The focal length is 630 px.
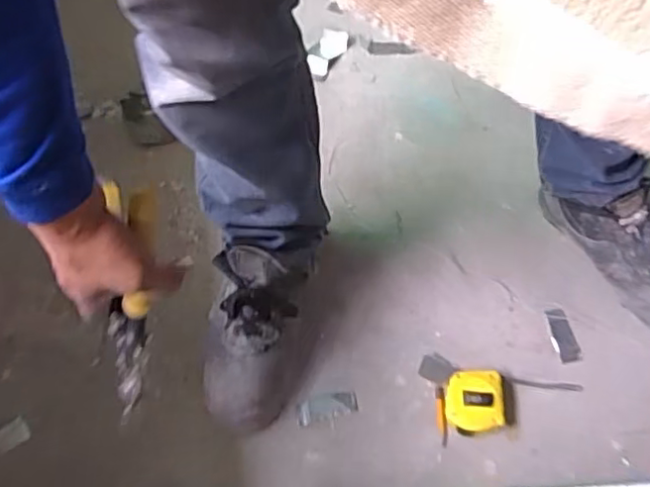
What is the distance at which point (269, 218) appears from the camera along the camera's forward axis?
27.24 inches

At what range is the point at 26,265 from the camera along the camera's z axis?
856 millimetres

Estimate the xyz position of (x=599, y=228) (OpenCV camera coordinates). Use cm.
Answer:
(33.9, -1.8, 73.6)

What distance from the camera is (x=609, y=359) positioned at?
2.411 ft

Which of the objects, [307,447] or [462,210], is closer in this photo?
[307,447]

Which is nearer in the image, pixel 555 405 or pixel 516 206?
pixel 555 405

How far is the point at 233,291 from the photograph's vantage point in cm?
76.4

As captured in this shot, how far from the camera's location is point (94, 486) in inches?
29.05

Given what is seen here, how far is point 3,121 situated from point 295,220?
34.8cm

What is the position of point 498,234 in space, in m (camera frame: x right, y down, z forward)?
(0.243, -0.013, 0.852)

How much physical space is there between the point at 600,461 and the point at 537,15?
2.287 ft

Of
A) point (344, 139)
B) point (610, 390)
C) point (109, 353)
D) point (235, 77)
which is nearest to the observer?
point (235, 77)

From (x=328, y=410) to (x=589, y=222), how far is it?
38.9 cm

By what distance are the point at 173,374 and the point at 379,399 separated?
248mm

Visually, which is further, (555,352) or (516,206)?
(516,206)

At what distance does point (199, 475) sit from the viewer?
0.725m

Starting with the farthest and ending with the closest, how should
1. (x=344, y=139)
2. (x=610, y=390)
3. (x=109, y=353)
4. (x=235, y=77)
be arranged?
1. (x=344, y=139)
2. (x=109, y=353)
3. (x=610, y=390)
4. (x=235, y=77)

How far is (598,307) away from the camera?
0.772 metres

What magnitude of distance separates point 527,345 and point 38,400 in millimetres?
583

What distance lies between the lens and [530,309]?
2.567 feet

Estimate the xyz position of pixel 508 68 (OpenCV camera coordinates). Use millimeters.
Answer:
(36, -34, 119)

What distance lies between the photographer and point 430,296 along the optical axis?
0.815 m

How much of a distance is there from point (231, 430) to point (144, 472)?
0.102 m
